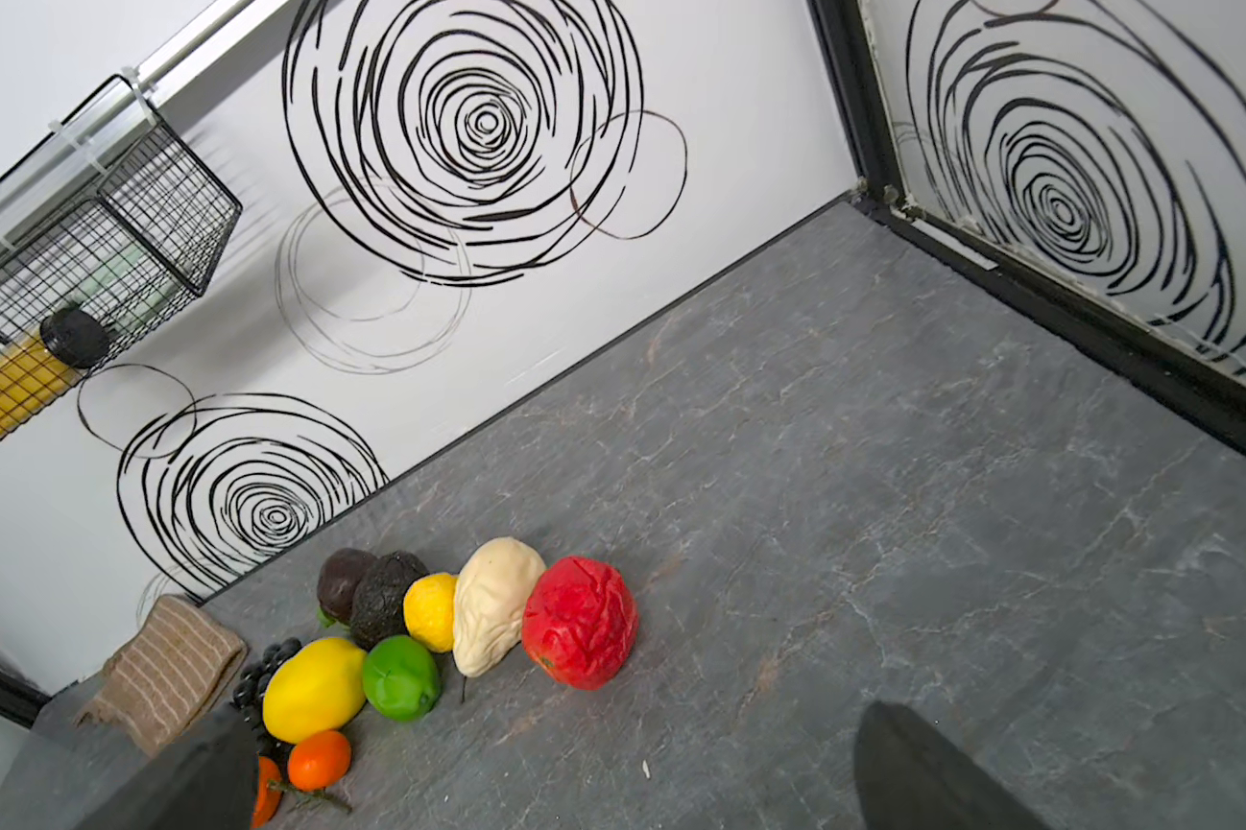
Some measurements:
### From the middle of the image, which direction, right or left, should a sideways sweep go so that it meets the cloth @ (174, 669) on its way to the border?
Left.

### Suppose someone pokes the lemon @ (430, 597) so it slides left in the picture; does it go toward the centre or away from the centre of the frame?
Away from the centre.

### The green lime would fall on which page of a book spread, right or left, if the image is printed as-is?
Left.

